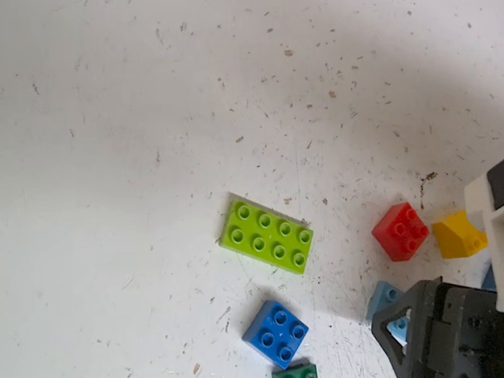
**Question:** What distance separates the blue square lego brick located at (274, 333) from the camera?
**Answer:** Roughly 298 millimeters

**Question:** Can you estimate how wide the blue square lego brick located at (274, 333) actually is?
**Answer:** Roughly 36 millimeters

